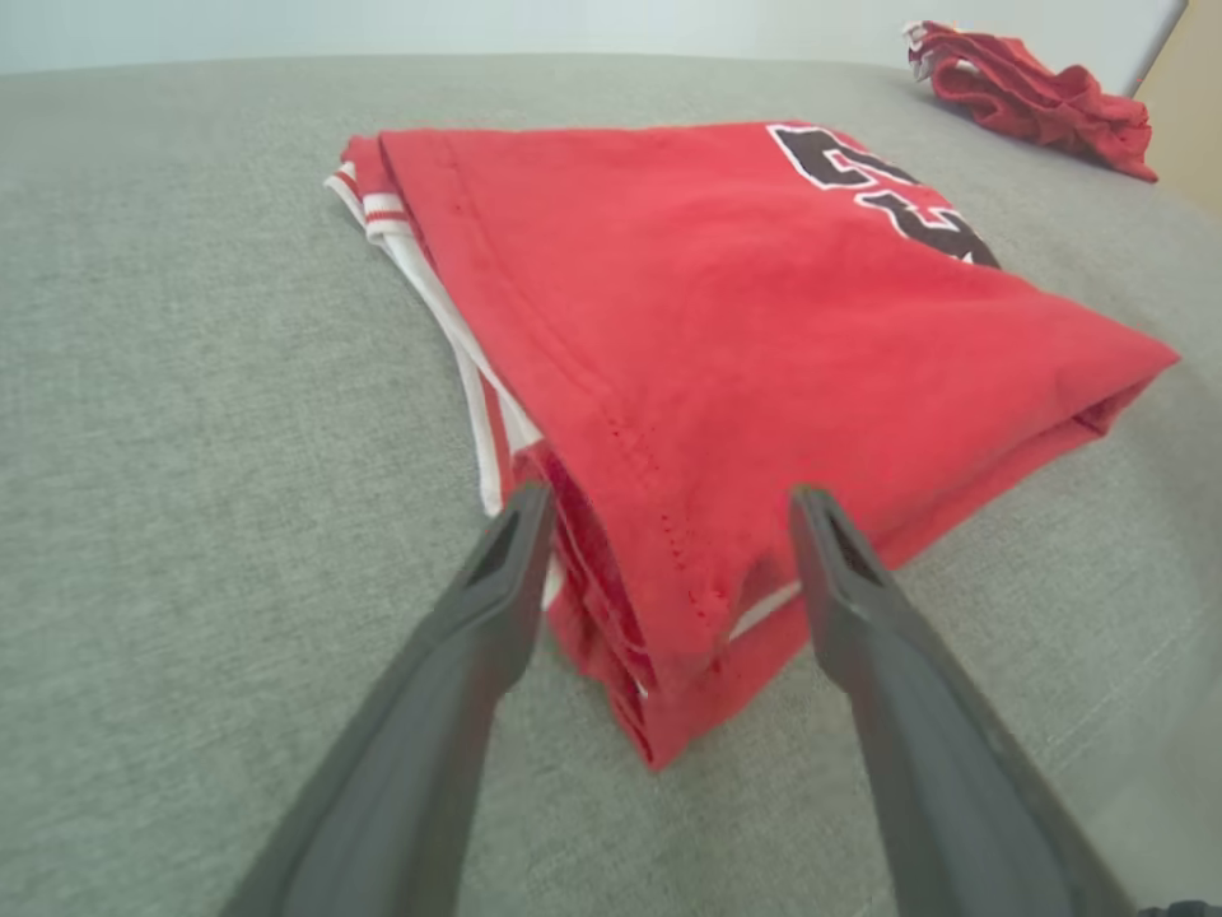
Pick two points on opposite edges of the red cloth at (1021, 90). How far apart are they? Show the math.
Real span ≈ 18.9 cm
Opposite edges: (909, 54), (1151, 133)
Span in the image = √((1151 − 909)² + (133 − 54)²) = 255 px
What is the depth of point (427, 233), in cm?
16.2
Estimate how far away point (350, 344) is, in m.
0.168
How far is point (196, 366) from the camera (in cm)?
15.4
